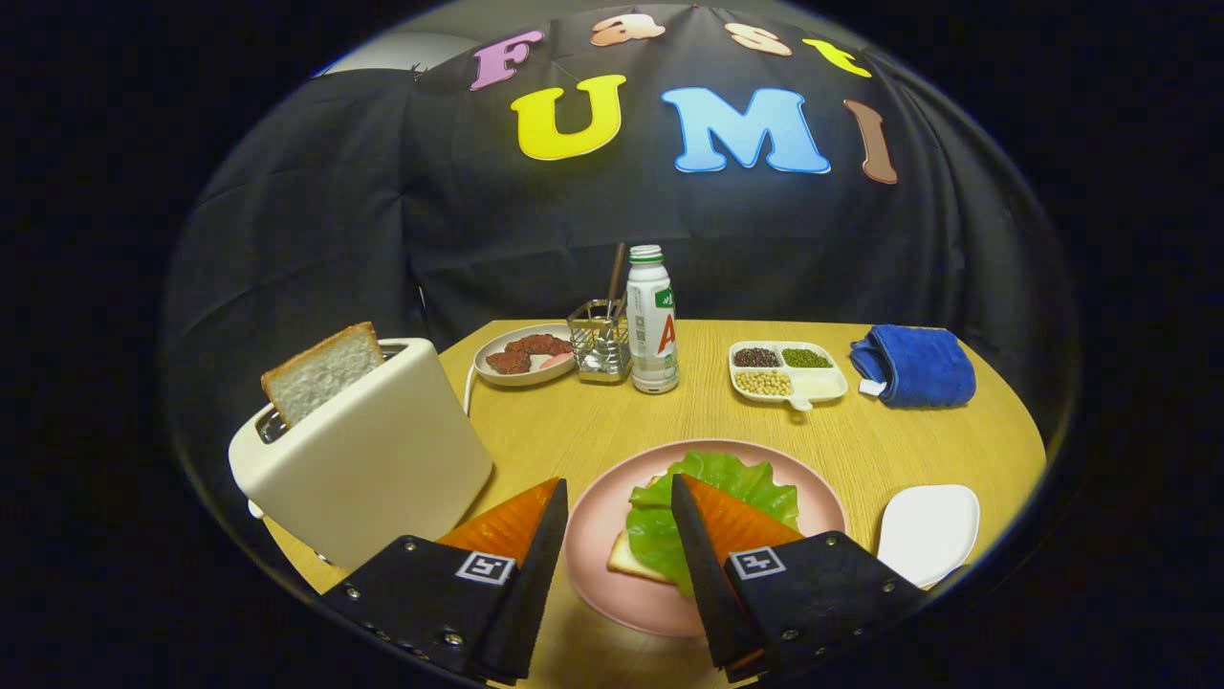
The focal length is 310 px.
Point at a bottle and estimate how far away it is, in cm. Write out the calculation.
Pixel: (652, 302)
Edge pixels: (627, 320), (673, 318)
Size in the image = √((673 - 627)² + (320 - 318)²) = 46 px
True size ≈ 5.6 cm
Distance from the camera = focal length · true size / size in the image = 310 · 5.6 / 46 = 37.7 cm
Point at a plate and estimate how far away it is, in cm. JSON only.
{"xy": [555, 328], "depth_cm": 62.0}
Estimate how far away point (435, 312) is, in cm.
91.0
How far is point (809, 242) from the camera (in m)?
0.598
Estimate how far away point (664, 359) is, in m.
0.398
